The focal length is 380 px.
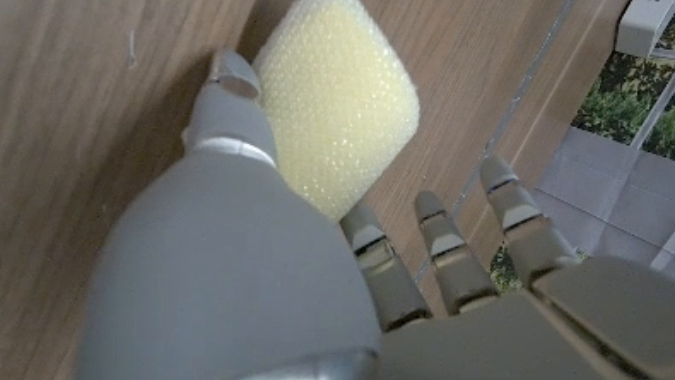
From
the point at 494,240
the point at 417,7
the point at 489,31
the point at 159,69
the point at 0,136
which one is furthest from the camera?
the point at 494,240

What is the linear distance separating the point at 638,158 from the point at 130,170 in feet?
2.071

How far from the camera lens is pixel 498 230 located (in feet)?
1.795

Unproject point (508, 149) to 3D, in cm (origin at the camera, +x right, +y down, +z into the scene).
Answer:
(19.1, -4.0, 42.3)

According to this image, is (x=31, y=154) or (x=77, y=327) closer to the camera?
(x=31, y=154)

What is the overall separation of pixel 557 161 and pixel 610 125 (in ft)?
0.268

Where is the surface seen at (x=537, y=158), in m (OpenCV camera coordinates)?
(0.278, -0.039, 0.526)

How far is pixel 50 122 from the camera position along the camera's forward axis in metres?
0.113

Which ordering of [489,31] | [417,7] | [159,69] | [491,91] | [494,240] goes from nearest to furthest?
[159,69] → [417,7] → [489,31] → [491,91] → [494,240]

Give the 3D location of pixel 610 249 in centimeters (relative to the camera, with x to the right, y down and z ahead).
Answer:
(38.1, 7.7, 51.5)

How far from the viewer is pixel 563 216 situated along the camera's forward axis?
561 mm

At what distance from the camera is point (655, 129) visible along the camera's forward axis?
0.525 metres

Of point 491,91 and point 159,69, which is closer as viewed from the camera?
point 159,69

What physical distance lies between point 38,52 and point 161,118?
3.7 cm

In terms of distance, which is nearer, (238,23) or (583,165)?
(238,23)

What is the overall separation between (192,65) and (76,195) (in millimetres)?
55

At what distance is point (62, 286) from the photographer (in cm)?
13.3

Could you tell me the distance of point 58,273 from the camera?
131 mm

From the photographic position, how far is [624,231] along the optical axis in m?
0.512

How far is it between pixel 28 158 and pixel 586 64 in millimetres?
591

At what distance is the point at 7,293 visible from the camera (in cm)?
12.2

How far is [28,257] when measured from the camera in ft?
0.402

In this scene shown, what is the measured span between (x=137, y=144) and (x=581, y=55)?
512 millimetres
